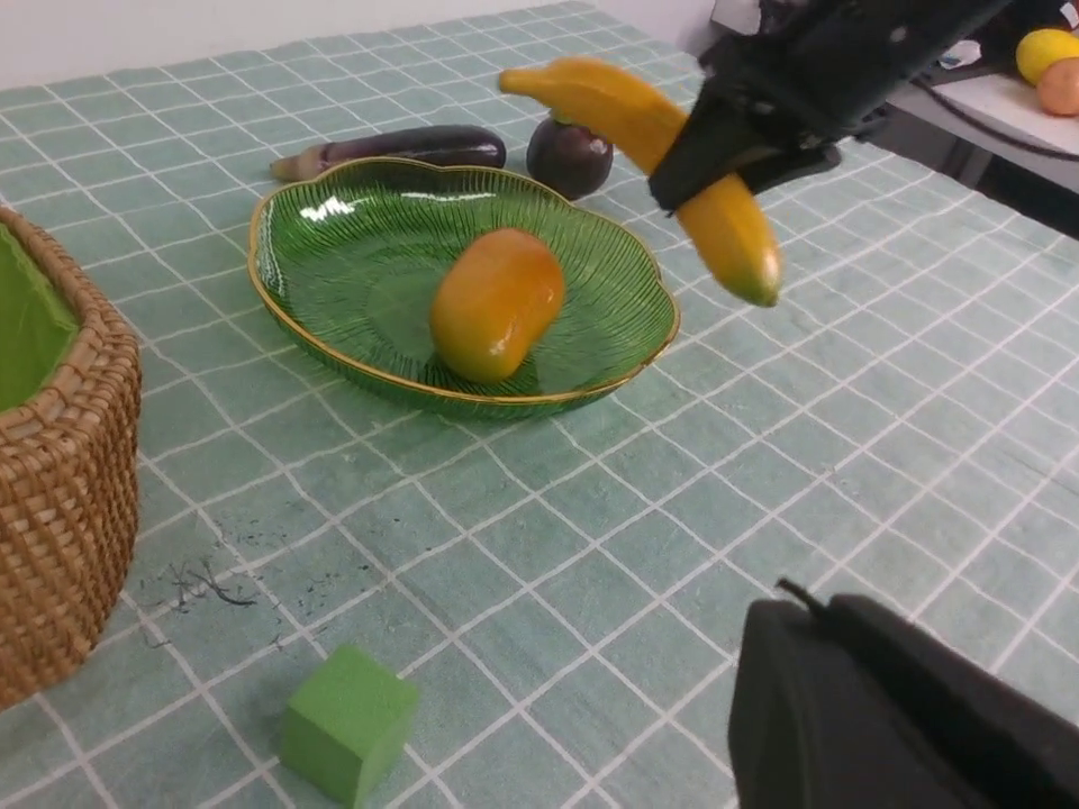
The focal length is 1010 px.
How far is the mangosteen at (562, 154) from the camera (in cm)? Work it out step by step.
Real size ≈ 6.3 cm
Edge pixels: (532, 136), (605, 180)
Size in pixels = √((605 - 532)² + (180 - 136)²) = 85 px
Depth = focal length · real size / size in pixels = 1010 · 6.3 / 85 = 74.9 cm
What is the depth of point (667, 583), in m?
0.49
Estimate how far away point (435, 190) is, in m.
0.69
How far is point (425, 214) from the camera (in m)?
0.68
